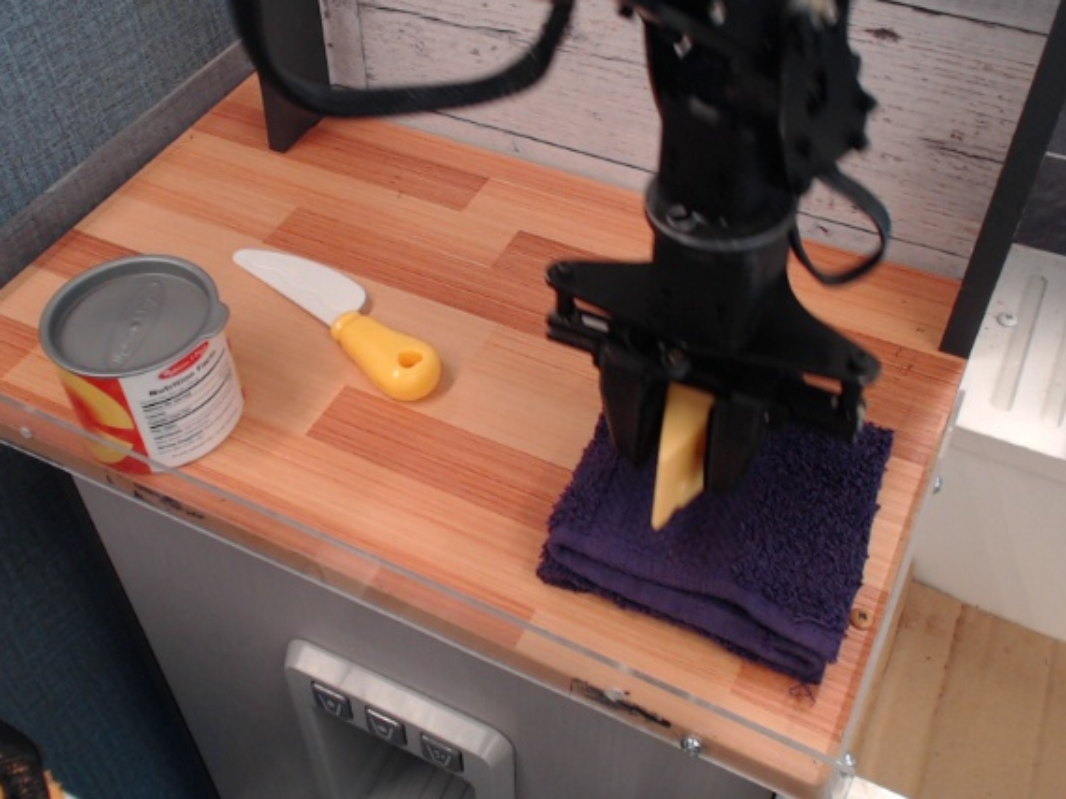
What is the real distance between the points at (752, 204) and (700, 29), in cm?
7.5
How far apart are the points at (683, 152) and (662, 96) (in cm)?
1.7
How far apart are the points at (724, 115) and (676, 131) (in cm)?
1.8
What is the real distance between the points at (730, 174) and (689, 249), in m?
0.02
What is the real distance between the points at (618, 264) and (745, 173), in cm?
8.0
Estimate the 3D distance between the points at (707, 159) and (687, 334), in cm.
6.2
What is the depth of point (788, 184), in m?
0.29
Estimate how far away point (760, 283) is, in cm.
32.3
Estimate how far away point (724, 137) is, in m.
0.28
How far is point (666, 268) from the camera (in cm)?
32.0
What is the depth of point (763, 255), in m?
0.32
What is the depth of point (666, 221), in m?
0.30
